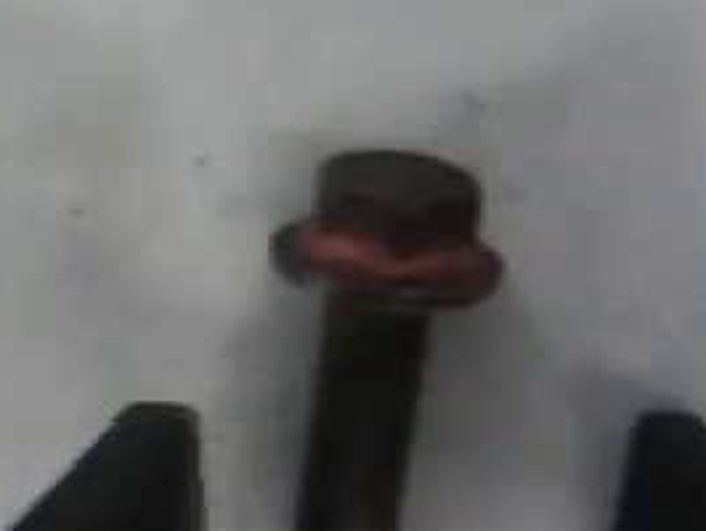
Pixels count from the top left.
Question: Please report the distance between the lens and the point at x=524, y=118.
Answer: 12.1 centimetres

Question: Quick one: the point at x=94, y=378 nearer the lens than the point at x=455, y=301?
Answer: no

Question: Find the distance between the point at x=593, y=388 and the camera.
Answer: 12.5 centimetres

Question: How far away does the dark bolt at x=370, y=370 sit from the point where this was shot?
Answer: 11.6 centimetres

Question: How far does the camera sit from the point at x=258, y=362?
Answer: 13.1 centimetres

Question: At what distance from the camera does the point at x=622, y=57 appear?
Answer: 11.8 centimetres

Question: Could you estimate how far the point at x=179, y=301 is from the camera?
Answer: 13.1 centimetres

